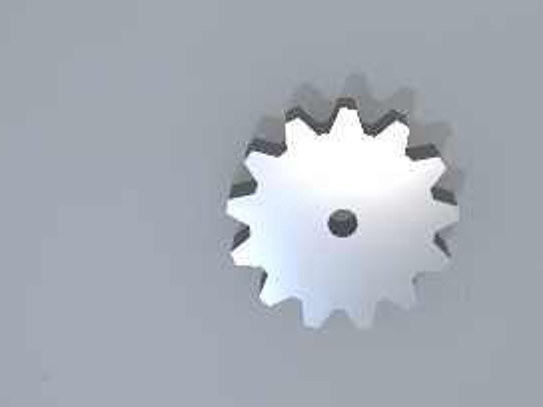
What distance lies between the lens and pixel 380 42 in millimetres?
267

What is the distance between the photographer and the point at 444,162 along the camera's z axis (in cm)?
27.4

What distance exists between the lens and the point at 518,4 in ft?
0.864

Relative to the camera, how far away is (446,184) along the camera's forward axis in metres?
0.276

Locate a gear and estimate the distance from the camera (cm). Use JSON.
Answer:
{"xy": [330, 184], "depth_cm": 26.4}
